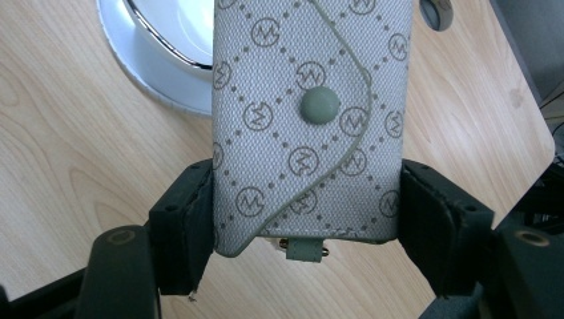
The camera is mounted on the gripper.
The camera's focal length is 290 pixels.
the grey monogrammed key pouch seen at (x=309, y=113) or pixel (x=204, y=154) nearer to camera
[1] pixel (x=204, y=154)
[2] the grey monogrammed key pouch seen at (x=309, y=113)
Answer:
[2] the grey monogrammed key pouch seen at (x=309, y=113)
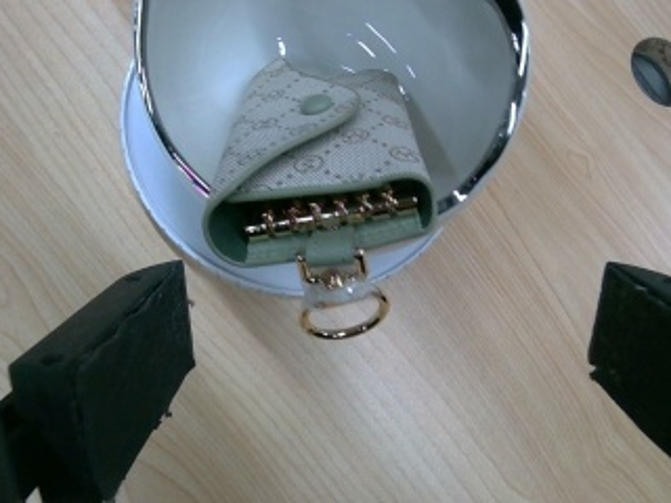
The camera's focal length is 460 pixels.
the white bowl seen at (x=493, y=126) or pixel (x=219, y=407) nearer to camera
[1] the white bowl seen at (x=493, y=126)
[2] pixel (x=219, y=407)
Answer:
[1] the white bowl seen at (x=493, y=126)
